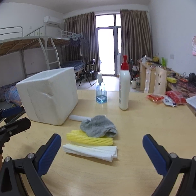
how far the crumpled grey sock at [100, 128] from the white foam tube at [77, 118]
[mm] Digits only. 106
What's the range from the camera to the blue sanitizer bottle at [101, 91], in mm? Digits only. 397
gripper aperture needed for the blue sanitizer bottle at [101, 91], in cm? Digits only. 3.9
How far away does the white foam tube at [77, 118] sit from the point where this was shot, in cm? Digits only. 32.1
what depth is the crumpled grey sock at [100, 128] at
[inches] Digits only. 9.8
